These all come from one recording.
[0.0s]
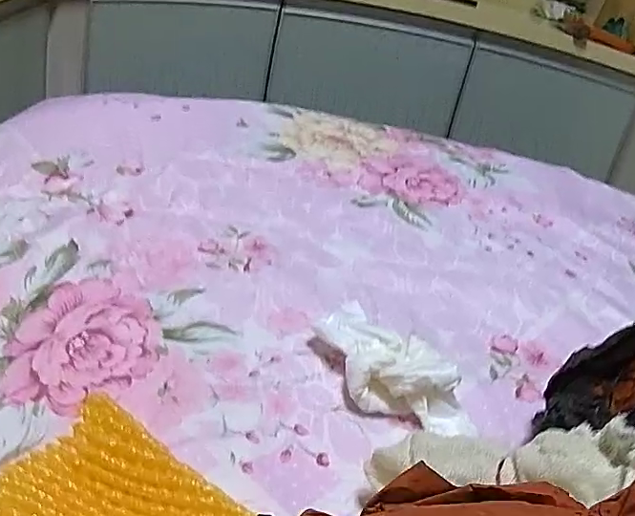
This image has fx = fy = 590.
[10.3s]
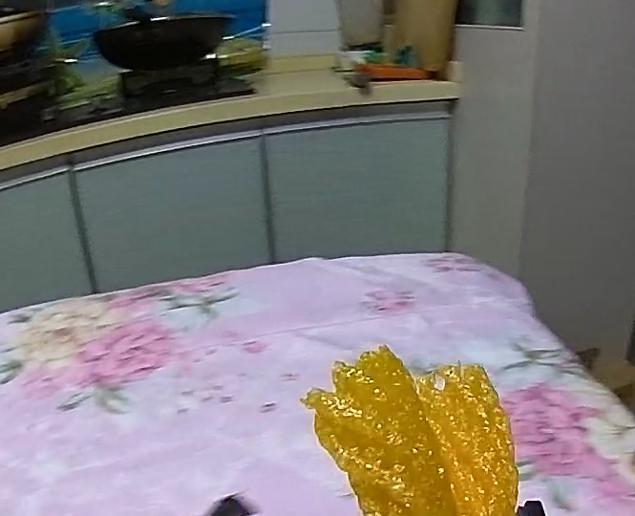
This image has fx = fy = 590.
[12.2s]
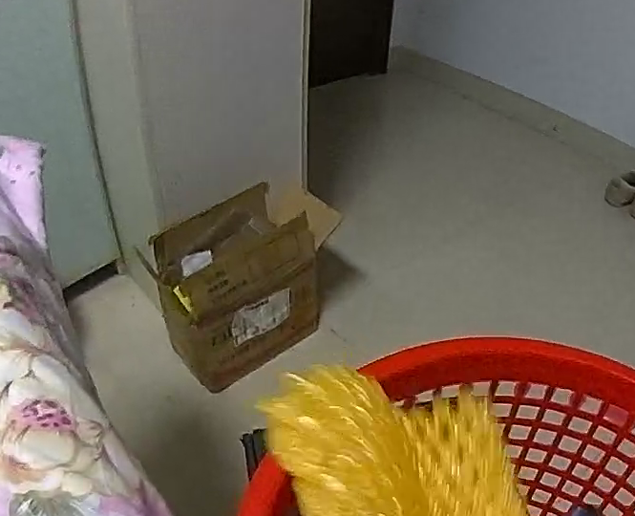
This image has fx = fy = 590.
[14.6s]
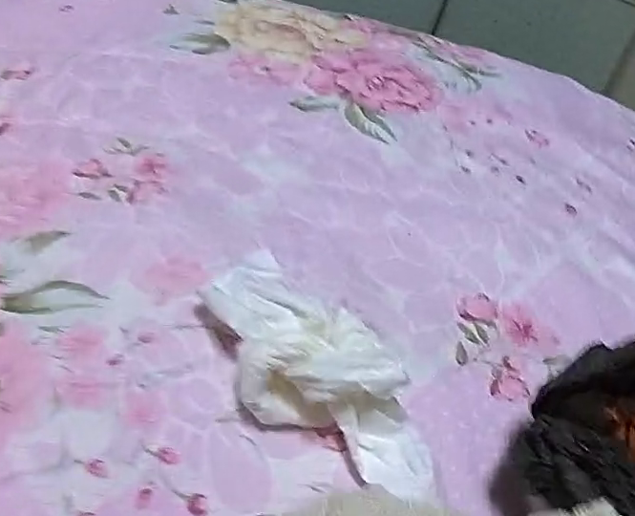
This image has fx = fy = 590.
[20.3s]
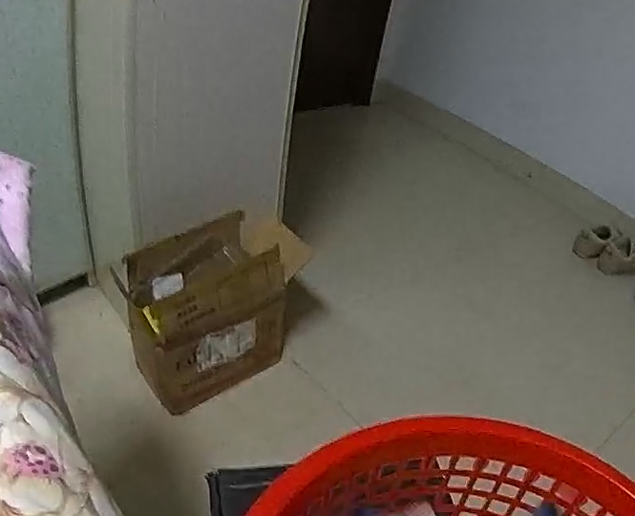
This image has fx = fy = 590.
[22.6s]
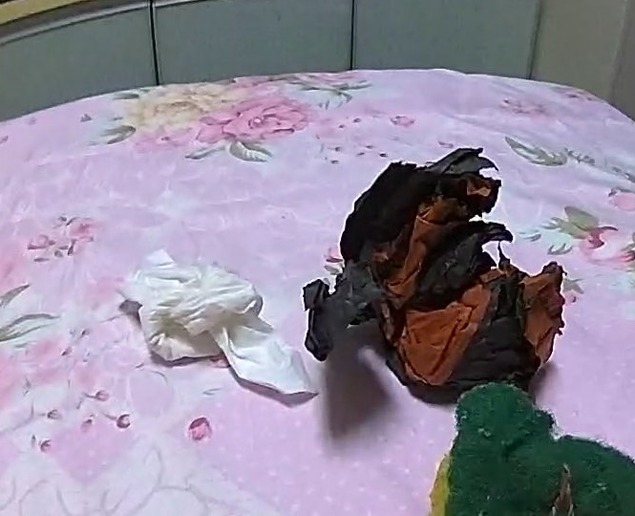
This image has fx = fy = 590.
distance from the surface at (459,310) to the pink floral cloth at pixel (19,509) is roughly 15.7 cm
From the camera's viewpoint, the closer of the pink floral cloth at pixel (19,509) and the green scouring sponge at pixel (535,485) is the green scouring sponge.
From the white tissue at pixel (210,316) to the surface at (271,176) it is 14.5 cm.
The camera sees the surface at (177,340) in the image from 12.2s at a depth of 106.7 cm.
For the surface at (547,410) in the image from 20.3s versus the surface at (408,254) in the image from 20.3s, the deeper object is the surface at (408,254) in the image from 20.3s.
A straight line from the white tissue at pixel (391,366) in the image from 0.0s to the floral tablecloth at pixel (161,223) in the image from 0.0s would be 17.0 cm long.
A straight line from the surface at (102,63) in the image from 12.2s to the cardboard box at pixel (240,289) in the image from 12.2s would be 46.7 cm long.
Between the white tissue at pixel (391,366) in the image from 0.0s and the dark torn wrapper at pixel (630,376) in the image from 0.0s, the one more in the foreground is the dark torn wrapper.
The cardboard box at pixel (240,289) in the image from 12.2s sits 98.0 cm from the camera.
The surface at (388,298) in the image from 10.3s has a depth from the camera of 47.1 cm.
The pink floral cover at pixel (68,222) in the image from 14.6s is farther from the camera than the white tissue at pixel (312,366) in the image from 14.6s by 5.3 cm.
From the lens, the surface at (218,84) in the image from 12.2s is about 94.0 cm away.
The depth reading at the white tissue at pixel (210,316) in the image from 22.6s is 20.8 cm.
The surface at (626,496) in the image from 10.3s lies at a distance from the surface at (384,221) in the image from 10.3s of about 98.0 cm.
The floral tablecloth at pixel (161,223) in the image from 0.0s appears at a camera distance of 33.4 cm.
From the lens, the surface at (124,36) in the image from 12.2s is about 82.0 cm away.
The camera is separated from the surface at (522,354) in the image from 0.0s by 28.3 cm.
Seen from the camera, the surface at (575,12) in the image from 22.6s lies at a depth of 96.3 cm.
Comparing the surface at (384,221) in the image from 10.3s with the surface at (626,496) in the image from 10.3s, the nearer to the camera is the surface at (626,496) in the image from 10.3s.
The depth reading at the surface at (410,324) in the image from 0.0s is 28.9 cm.
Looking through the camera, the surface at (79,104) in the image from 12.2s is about 106.1 cm away.
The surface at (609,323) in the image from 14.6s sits 21.8 cm from the camera.
